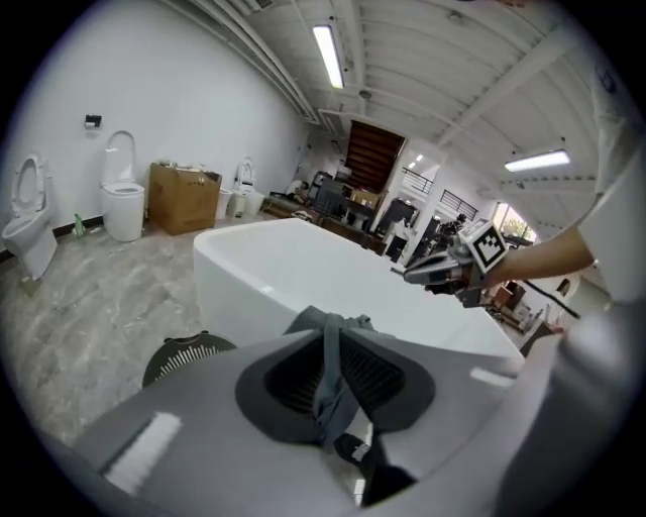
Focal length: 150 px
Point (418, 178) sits 690 cm from the camera.
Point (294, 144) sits 331 cm from the camera.
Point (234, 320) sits 34 cm from the camera.
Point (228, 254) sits 47 cm from the camera.
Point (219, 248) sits 42 cm from the camera.
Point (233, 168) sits 213 cm from the camera.
